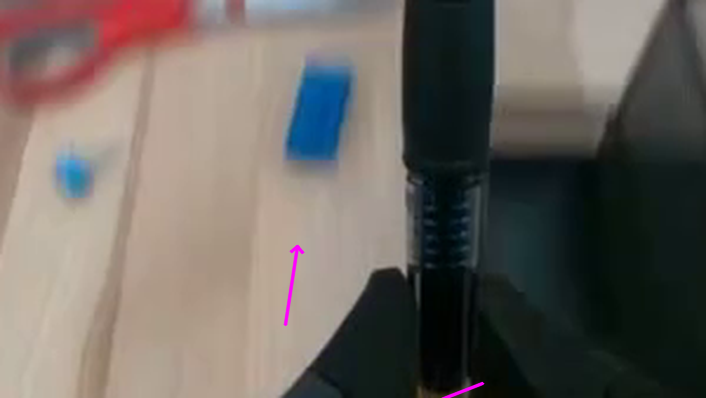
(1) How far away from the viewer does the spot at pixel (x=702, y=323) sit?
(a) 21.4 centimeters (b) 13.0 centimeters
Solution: a
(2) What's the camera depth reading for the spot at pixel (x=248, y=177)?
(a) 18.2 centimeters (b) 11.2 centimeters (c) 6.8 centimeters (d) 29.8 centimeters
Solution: d
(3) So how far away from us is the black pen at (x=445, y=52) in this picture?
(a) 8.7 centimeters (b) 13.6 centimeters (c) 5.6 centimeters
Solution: a
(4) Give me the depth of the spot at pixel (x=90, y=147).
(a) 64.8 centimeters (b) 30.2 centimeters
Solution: b
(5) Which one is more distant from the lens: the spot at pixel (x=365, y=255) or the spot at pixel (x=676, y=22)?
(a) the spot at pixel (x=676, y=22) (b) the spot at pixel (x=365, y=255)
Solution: b
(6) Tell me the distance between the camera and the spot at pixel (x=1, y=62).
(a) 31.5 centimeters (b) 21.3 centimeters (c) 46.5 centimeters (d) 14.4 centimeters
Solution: a
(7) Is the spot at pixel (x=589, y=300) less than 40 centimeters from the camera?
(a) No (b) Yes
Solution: b
